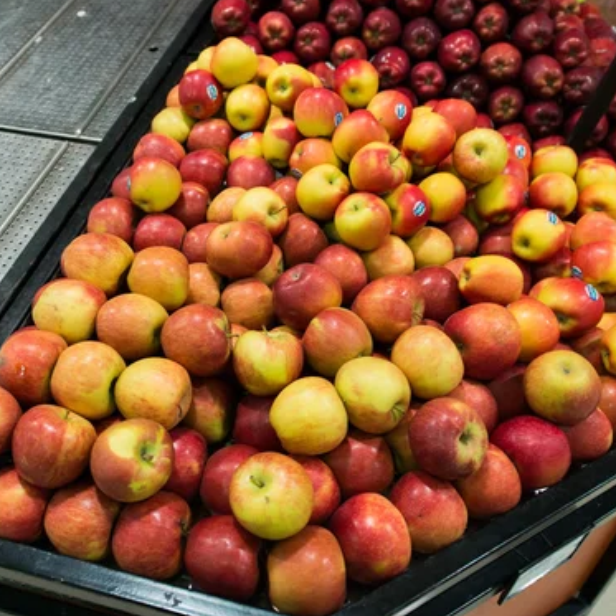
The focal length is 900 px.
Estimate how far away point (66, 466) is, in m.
0.753
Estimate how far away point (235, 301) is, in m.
0.891
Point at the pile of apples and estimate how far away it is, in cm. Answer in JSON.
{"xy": [319, 342], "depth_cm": 82.2}
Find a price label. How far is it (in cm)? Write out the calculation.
Location: (542, 568)
Edge pixels: (499, 600), (588, 534)
Apparent size = √((588 − 499)² + (600 − 534)²) = 111 px
Physical size ≈ 10.6 cm
Depth = focal length × physical size / apparent size = 900 × 10.6 / 111 = 85.9 cm
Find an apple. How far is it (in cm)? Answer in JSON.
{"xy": [308, 573], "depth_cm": 71.2}
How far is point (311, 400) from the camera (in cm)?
77.2
